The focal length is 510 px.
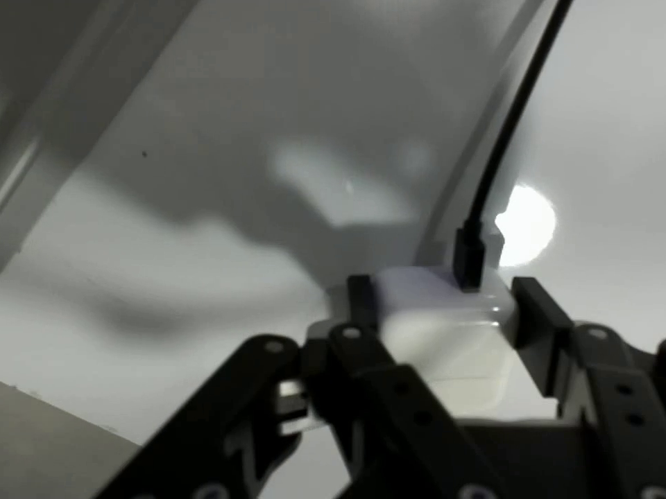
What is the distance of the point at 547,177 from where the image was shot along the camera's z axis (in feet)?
0.546

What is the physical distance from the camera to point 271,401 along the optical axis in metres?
0.105

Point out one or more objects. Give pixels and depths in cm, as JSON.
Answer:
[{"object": "black connector", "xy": [468, 256], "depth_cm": 14.7}]

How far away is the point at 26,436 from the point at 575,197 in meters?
0.236

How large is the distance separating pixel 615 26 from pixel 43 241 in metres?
0.190

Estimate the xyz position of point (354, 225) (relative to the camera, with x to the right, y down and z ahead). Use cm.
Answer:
(0.8, -0.8, 17.3)

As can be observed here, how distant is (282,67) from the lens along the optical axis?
14.9 centimetres

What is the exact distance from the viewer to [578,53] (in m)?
0.148

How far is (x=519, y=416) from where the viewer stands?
220 mm

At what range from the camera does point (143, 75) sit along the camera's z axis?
0.485 ft

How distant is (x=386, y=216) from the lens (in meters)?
0.172

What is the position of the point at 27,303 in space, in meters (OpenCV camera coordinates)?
(-0.107, 0.019, 0.183)

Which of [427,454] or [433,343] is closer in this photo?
[427,454]

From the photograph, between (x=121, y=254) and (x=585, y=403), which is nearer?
(x=585, y=403)

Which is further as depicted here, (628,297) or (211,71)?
(628,297)

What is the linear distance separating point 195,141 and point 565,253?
13.2 cm

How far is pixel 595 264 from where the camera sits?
0.183 m

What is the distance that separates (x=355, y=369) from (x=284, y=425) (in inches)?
0.93
